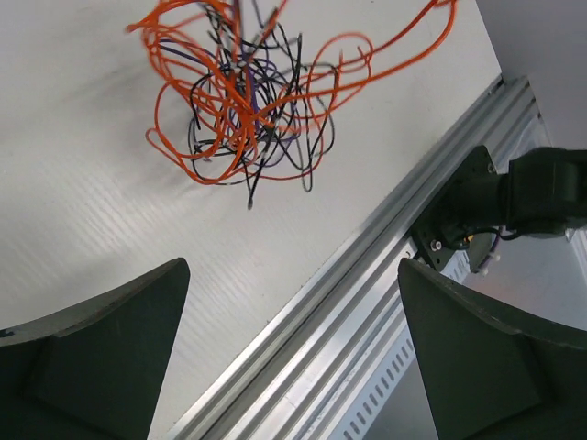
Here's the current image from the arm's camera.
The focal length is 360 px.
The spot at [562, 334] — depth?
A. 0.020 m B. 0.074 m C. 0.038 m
B. 0.074 m
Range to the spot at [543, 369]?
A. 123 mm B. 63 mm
B. 63 mm
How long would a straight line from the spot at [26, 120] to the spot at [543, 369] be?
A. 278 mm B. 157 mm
A. 278 mm
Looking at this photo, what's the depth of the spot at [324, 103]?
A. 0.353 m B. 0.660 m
A. 0.353 m
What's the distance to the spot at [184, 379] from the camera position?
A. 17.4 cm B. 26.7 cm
B. 26.7 cm
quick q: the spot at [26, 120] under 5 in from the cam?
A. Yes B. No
B. No
